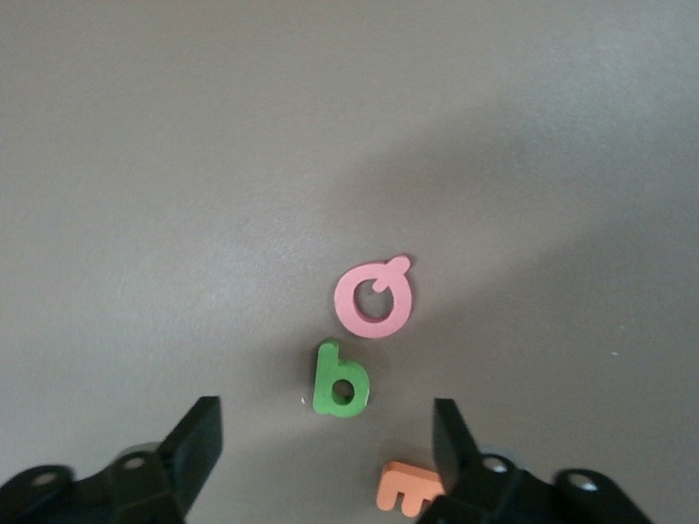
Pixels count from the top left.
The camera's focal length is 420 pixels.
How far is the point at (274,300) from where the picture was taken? About 19.2 cm
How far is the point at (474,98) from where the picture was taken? About 17.4 cm
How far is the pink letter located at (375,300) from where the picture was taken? About 18.7 cm
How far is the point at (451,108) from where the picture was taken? About 17.5 cm
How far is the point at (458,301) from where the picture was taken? About 18.3 cm
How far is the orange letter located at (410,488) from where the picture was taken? About 18.7 cm
